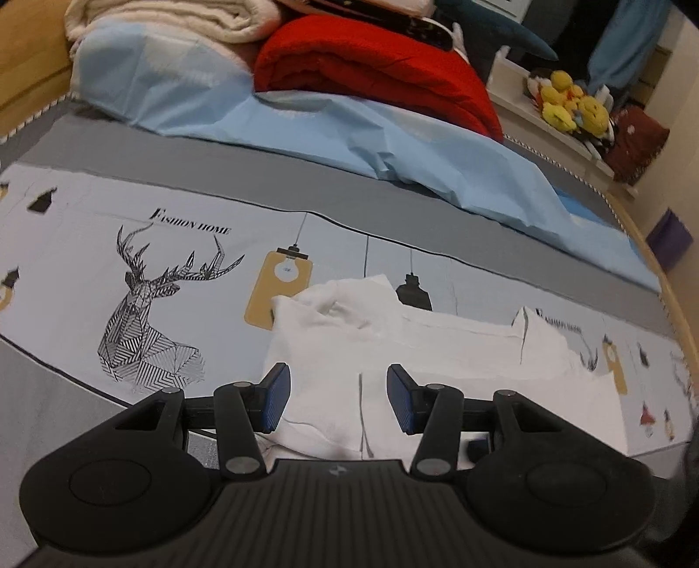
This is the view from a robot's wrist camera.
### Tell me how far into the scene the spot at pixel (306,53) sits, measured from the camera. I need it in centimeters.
About 48.5 centimeters.

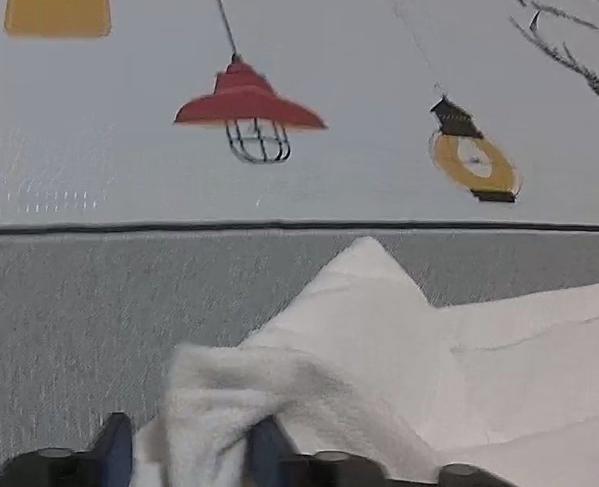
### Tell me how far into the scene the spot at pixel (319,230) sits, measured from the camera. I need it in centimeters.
About 27.2 centimeters.

